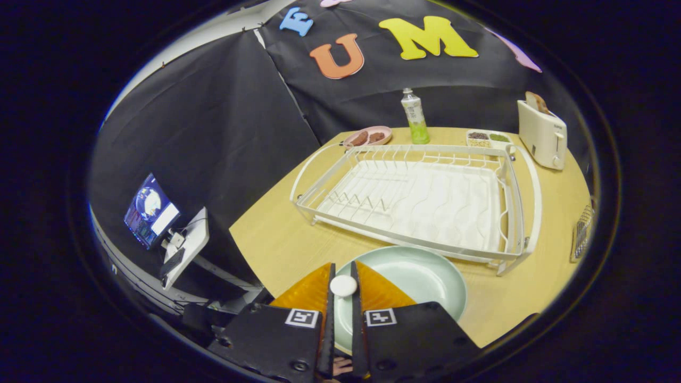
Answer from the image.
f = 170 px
Euclidean the wooden table seen at (276, 239)–the pale green plate seen at (420, 276) ... 0.306 m
Euclidean the green bottle seen at (415, 117)–the white spoon seen at (343, 285) ... 0.524 m
Euclidean the point at (322, 252)–the point at (447, 117) ... 0.744 m
Euclidean the point at (409, 97)–the point at (236, 286) ... 1.458 m
Euclidean the point at (324, 275)–the point at (404, 218) ... 0.207 m
distance from camera to the wooden table seen at (276, 239) ... 0.355 m
